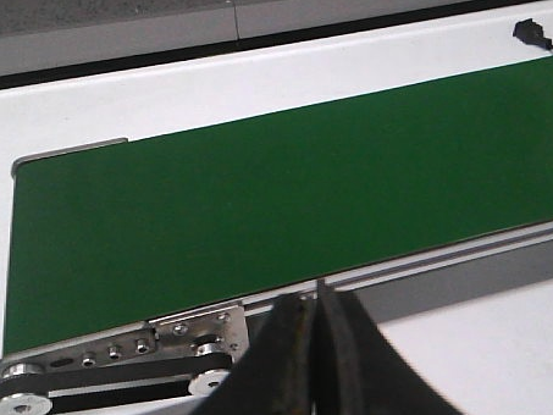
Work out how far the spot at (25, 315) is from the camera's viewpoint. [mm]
347mm.
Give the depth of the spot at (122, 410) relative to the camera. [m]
I'd say 0.382m.
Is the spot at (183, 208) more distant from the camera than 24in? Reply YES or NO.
NO
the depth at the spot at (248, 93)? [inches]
Its depth is about 22.9in.
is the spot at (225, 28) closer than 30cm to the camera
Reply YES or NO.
NO
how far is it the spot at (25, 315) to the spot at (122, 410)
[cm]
It comes to 8.6cm.
